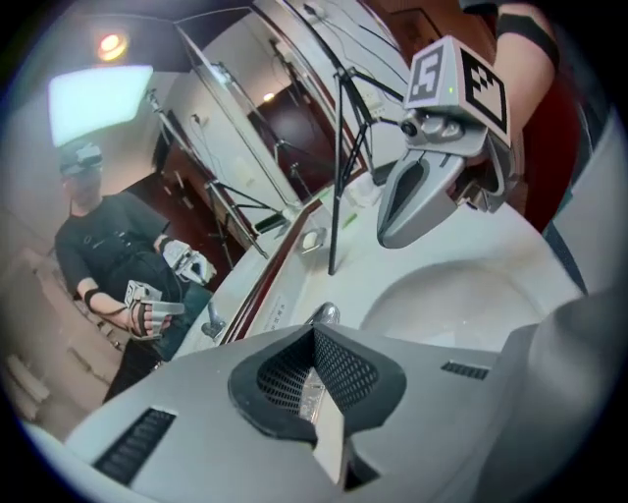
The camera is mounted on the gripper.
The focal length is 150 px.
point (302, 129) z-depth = 627mm.
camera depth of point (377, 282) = 302mm.
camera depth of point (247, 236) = 489mm.
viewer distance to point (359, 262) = 372mm.
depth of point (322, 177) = 757mm.
